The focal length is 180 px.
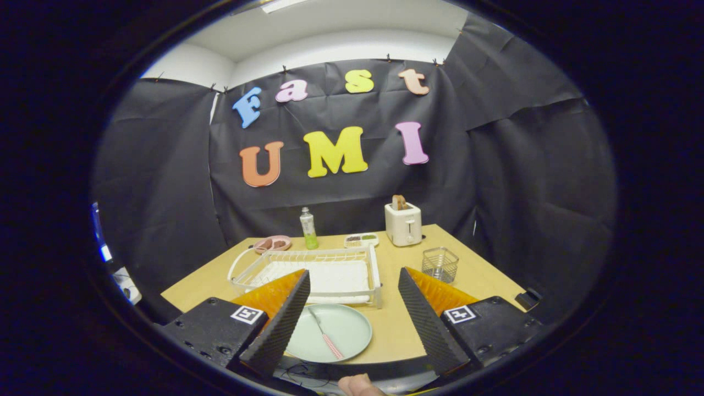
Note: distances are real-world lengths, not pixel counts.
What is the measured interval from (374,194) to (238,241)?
0.995 m

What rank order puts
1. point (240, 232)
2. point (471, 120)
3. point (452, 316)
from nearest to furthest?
point (452, 316)
point (471, 120)
point (240, 232)

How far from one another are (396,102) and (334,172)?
25.99 inches

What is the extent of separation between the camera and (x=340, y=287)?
0.446 meters

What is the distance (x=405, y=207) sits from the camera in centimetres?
74.8

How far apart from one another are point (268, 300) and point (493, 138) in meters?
1.101

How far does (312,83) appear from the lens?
0.909 m

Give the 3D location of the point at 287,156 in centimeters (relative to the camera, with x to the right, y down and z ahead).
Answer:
(-41.6, -31.6, 97.4)

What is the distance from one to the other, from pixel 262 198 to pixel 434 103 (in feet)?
4.346

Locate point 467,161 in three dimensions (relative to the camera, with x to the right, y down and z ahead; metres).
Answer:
(0.710, -0.302, 0.950)

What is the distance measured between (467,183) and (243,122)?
62.37 inches

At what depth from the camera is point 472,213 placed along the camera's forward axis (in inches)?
39.07

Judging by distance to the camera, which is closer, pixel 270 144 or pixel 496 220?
pixel 496 220

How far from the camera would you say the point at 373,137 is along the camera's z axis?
0.971 metres

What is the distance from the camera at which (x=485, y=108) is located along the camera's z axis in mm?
645

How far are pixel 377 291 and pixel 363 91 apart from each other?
1202 mm

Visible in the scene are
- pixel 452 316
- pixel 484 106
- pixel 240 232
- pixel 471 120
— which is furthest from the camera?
pixel 240 232

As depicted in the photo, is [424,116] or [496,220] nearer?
[496,220]

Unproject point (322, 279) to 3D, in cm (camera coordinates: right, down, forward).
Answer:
(-10.9, 27.3, 49.1)

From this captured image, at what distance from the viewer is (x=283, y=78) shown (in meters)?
0.892

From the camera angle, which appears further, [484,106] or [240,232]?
[240,232]

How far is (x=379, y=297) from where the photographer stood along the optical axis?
13.28 inches

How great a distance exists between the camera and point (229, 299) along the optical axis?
333mm
